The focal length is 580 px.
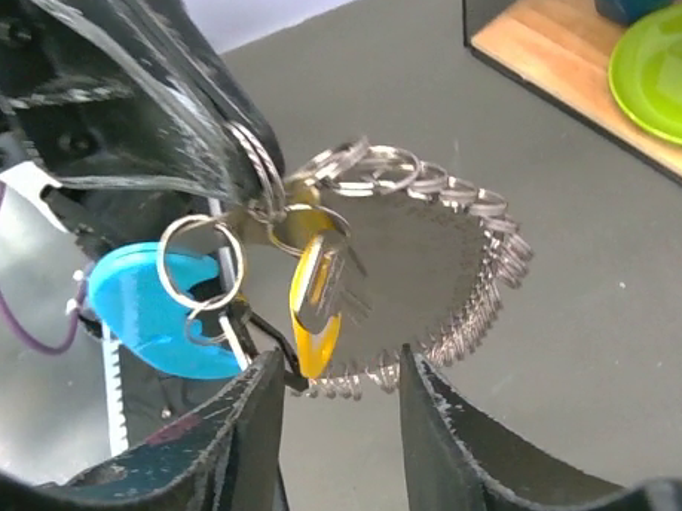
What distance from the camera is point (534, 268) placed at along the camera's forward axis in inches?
17.66

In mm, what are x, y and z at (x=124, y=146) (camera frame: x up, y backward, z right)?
(28, -155, -57)

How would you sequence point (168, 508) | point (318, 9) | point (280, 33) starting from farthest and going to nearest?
point (318, 9) > point (280, 33) > point (168, 508)

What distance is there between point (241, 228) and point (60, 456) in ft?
1.412

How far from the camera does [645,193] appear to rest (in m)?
0.454

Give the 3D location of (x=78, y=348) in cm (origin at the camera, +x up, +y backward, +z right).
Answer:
(-8.2, -51.3, -23.1)

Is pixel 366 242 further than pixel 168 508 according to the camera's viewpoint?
Yes

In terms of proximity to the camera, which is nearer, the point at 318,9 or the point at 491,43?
the point at 491,43

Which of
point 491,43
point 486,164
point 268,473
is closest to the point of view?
point 268,473

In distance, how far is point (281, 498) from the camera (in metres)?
0.414

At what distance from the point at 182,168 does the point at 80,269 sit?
0.469m

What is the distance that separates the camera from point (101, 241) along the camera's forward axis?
392mm

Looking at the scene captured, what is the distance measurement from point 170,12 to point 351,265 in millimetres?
68

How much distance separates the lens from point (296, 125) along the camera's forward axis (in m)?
0.575

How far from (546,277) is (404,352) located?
33.1cm

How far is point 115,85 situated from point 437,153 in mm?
409

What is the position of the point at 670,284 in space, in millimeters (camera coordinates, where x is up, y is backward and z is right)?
(-21, -416, 241)

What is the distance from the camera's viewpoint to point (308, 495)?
410 mm

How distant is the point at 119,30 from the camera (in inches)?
4.79

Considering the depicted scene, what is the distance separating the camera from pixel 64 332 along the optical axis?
20.64 inches

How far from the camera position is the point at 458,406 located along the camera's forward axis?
0.339 ft

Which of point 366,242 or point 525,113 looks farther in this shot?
point 525,113

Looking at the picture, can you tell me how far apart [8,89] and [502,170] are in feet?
1.350
